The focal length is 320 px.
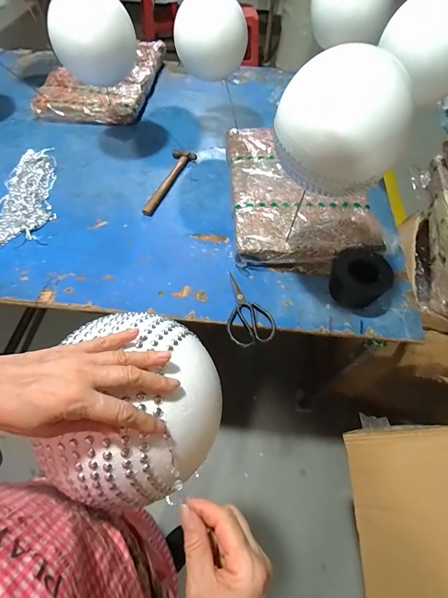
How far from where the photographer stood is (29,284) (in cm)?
73.0

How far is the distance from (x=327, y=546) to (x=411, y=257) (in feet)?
3.112

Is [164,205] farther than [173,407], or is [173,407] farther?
[164,205]

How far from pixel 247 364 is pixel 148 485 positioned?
1173 millimetres

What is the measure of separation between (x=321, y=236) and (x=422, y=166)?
55.8 centimetres

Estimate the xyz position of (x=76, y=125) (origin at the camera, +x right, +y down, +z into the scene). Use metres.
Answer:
(-0.503, -0.592, 1.088)

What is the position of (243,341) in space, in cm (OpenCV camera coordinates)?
(4.0, 8.6, 64.6)

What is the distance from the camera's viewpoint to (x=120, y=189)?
91.8 cm

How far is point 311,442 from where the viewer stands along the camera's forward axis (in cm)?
120.1

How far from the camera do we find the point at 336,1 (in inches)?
31.55

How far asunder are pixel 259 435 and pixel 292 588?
46.5 cm

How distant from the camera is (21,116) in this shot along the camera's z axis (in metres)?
1.110

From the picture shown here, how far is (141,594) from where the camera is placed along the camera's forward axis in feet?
1.071

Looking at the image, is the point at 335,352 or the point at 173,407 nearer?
the point at 173,407

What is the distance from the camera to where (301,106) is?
0.447 m

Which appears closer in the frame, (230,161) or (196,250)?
(196,250)

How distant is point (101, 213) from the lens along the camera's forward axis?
86.0cm

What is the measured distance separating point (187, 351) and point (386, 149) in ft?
1.259

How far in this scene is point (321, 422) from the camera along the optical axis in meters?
1.224

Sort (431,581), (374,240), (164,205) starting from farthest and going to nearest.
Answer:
(164,205) > (374,240) > (431,581)

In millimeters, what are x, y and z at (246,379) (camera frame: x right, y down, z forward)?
(99, 356, 1418)

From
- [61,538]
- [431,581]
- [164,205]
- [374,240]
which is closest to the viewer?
[61,538]

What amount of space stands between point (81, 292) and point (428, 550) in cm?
84.1
